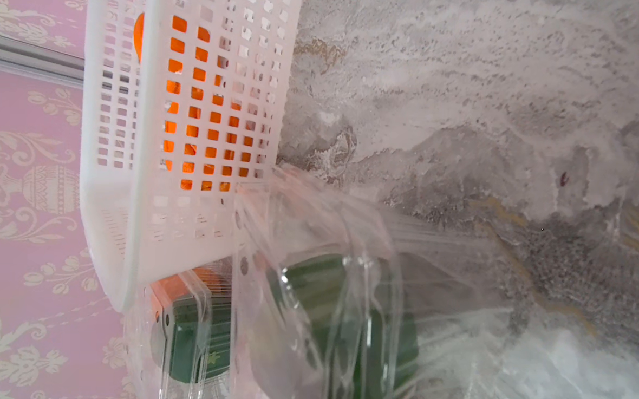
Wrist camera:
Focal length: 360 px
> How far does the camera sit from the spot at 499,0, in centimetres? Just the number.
16
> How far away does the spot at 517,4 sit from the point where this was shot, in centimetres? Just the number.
15
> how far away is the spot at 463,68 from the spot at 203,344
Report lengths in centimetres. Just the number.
24
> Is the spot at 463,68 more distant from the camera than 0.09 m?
yep
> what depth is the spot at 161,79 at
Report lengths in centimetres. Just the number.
22
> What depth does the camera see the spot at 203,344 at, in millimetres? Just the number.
276
